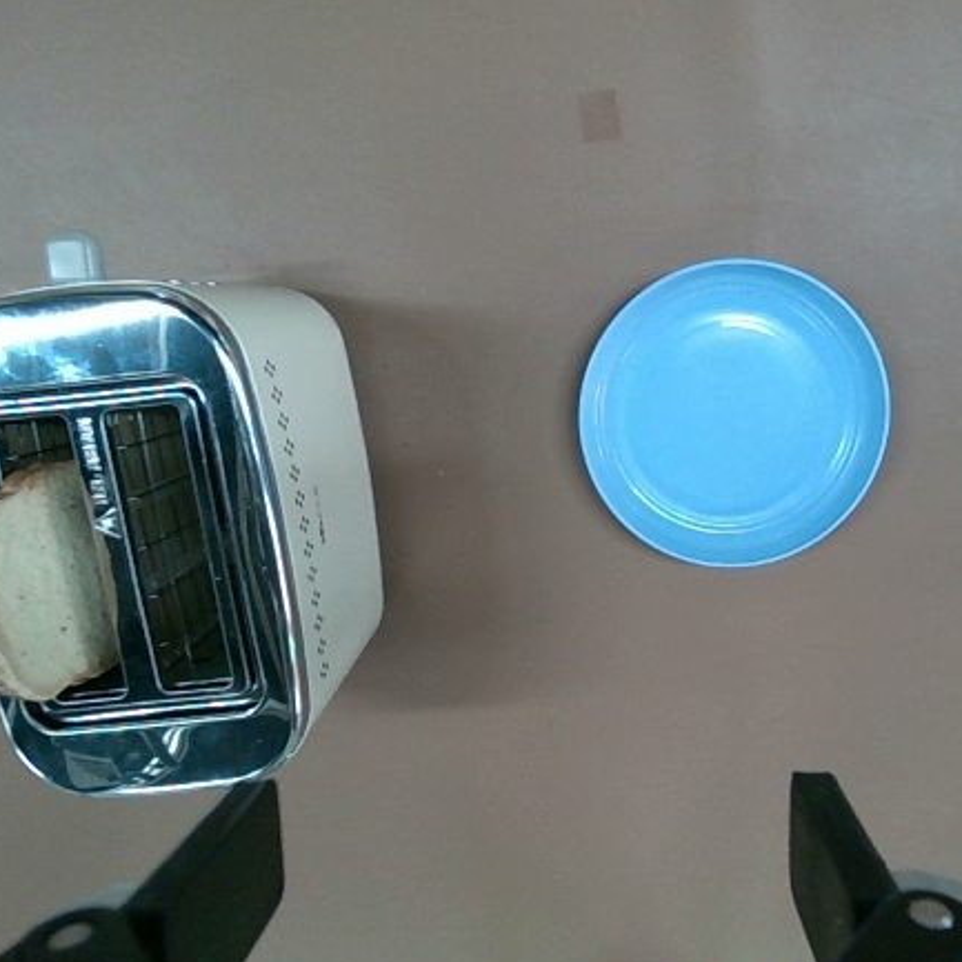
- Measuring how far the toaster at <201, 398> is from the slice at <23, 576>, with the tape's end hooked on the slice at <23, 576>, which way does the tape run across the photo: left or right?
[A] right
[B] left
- [A] right
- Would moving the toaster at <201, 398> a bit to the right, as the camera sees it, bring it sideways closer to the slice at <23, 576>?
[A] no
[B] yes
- [A] no
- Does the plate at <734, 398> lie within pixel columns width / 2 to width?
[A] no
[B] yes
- [B] yes
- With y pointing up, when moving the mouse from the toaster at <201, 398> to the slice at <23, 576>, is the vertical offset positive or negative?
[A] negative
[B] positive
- [A] negative
